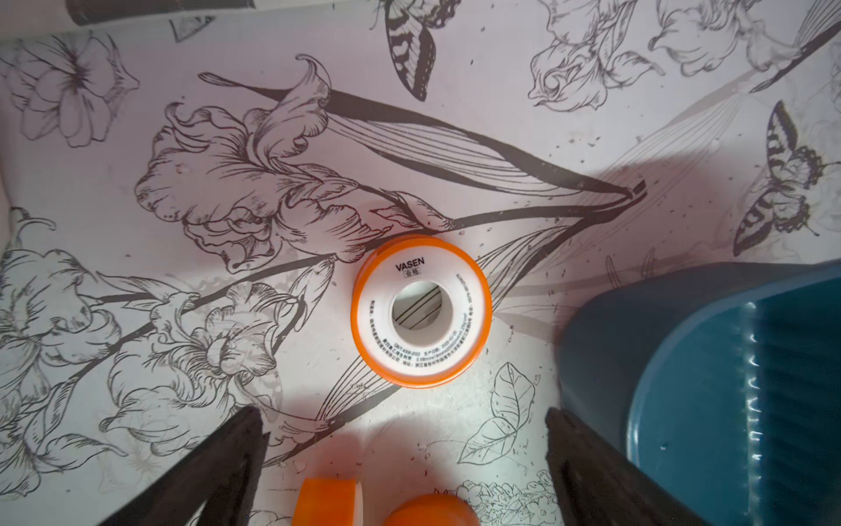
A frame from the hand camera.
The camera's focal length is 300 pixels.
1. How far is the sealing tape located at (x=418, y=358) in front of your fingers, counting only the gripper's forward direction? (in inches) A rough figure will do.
2 inches
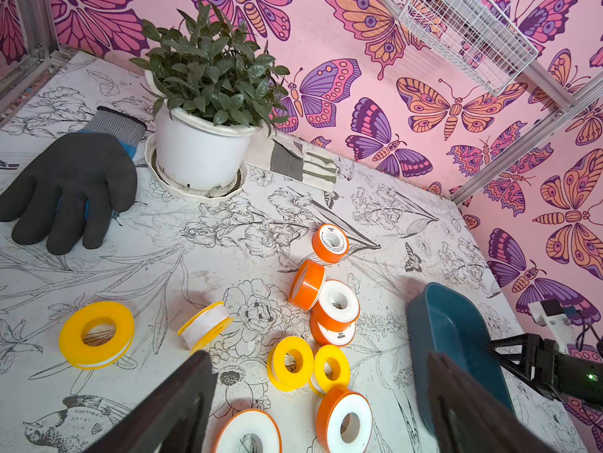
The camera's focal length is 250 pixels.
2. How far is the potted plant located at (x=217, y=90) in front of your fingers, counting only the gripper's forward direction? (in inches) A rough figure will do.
11 inches
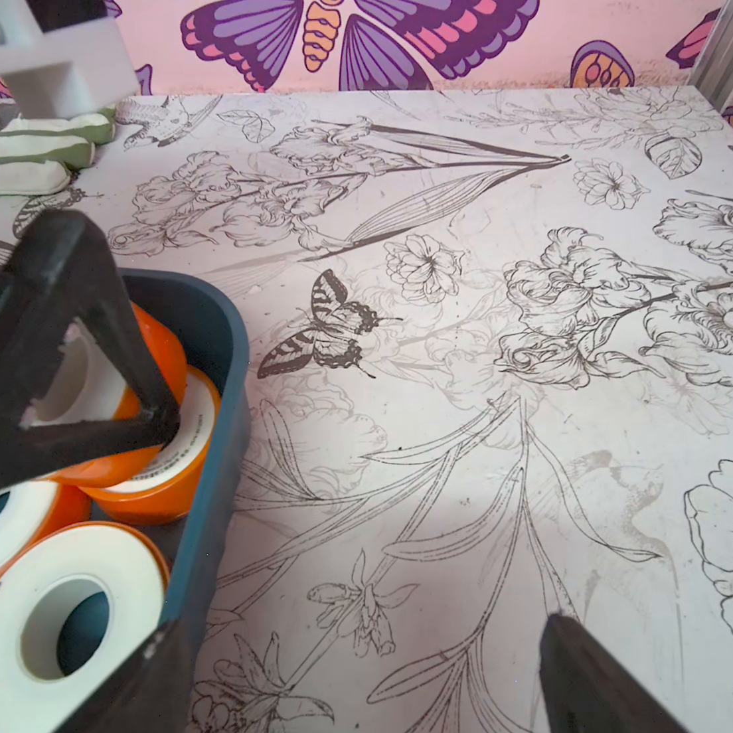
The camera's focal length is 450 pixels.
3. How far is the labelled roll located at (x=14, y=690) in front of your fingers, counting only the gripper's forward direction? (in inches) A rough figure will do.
1 inch
